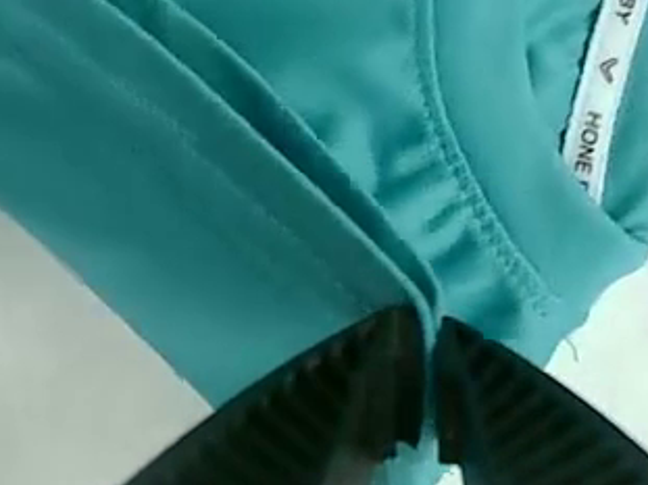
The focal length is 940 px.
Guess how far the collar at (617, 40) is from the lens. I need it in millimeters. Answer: Approximately 190 millimeters.
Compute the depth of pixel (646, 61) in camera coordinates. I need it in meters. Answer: I'd say 0.19 meters.
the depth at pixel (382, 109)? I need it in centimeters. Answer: Close to 18 centimeters.
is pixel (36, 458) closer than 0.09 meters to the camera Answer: No
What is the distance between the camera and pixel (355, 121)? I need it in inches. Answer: That's 7 inches.
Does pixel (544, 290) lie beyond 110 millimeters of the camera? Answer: Yes
